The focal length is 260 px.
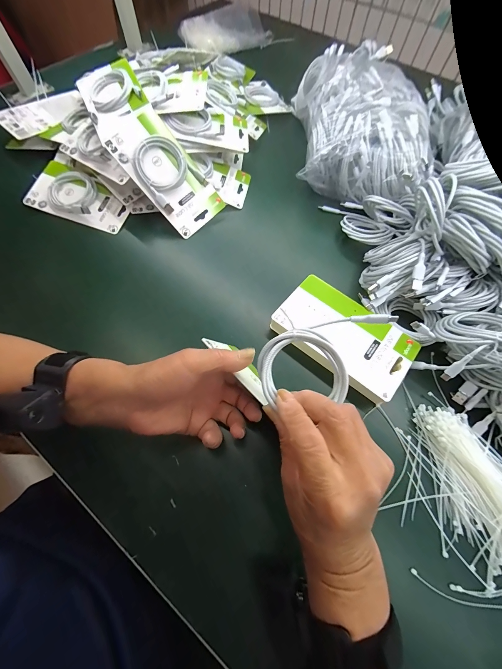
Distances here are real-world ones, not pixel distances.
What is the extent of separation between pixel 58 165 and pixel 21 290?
238 mm

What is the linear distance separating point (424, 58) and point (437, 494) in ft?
4.546

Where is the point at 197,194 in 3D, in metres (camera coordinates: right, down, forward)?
(-0.092, -0.240, 0.446)

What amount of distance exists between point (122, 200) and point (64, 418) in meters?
0.383

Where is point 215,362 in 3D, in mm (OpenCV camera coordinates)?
(-33, 26, 241)

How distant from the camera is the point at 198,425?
274mm

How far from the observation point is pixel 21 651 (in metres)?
0.168

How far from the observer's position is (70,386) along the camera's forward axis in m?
0.242

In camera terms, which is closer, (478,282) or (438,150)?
(478,282)

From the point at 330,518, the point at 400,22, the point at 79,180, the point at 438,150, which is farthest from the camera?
the point at 400,22

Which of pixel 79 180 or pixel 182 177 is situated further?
pixel 79 180

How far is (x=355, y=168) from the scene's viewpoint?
418mm

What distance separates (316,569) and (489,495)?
0.222m

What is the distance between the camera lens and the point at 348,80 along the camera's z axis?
1.416ft

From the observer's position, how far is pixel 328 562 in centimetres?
19.0

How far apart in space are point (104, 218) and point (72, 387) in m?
0.346

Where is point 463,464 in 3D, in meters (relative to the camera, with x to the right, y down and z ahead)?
(0.240, 0.147, 0.294)

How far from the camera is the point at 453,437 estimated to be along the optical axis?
0.299 m

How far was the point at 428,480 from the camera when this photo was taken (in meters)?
0.300

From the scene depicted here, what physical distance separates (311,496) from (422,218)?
1.240 feet

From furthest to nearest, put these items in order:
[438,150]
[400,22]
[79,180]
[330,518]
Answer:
[400,22] > [438,150] > [79,180] > [330,518]

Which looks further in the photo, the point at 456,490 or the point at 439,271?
the point at 439,271

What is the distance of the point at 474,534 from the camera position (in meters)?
0.275
